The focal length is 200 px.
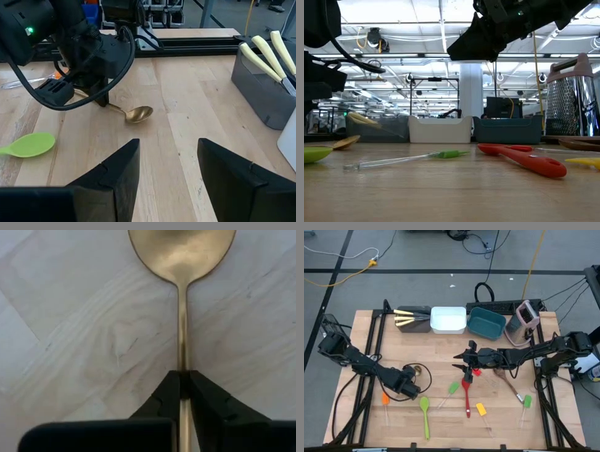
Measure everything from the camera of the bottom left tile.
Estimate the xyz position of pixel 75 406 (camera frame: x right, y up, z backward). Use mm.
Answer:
(-44, -41, -127)

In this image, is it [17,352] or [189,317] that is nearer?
[189,317]

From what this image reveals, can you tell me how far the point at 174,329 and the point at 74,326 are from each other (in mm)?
58

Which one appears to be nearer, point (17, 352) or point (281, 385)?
point (281, 385)

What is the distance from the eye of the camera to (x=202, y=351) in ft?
0.355

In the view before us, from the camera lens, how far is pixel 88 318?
0.118 meters

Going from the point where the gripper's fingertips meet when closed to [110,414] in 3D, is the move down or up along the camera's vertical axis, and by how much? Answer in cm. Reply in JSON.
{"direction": "down", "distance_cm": 2.5}

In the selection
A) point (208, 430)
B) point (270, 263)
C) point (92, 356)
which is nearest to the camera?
point (208, 430)

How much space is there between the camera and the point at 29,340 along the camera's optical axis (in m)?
0.127

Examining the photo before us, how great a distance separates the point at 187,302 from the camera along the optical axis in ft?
0.350

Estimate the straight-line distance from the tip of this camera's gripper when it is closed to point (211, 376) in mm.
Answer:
16

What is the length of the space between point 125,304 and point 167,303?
0.024 m

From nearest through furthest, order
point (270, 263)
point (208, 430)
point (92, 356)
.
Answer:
point (208, 430) → point (270, 263) → point (92, 356)

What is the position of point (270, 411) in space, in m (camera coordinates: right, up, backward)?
(0.068, -0.039, -0.105)

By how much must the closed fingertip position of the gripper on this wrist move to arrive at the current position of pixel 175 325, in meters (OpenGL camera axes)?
(-0.004, 0.028, -0.001)

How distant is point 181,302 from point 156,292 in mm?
15

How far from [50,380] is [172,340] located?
0.080 m

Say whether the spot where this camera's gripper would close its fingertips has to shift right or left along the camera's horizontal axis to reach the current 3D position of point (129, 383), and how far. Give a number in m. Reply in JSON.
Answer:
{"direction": "left", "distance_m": 0.030}

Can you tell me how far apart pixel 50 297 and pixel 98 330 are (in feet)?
0.113

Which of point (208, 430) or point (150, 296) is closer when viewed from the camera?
point (208, 430)

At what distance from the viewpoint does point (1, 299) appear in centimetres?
12.8

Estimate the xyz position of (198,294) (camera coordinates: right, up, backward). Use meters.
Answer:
(0.027, 0.025, -0.105)

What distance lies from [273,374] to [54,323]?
12.8 centimetres

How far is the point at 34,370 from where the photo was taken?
5.09 inches

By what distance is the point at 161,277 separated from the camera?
0.105 meters

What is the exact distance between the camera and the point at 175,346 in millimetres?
111

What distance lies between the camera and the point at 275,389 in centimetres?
10.3
